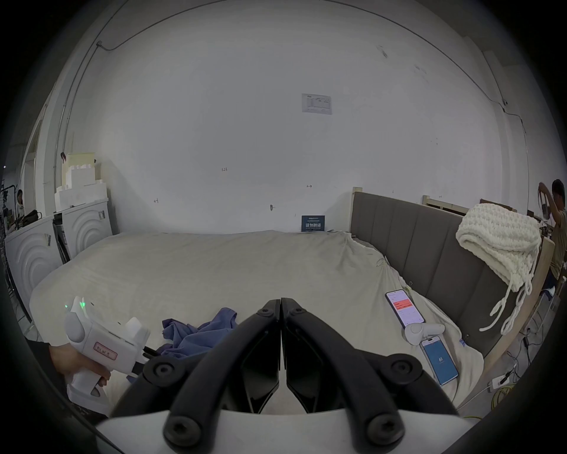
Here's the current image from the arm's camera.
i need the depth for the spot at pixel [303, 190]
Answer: Its depth is about 46.6in.
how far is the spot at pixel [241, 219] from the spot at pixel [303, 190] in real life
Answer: Looks like 19.7in.
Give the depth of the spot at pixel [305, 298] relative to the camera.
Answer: It's roughly 20.0in from the lens.
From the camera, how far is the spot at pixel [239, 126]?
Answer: The spot at pixel [239, 126] sits about 40.6in away.
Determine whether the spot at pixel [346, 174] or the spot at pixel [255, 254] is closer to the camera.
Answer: Should be the spot at pixel [255, 254].
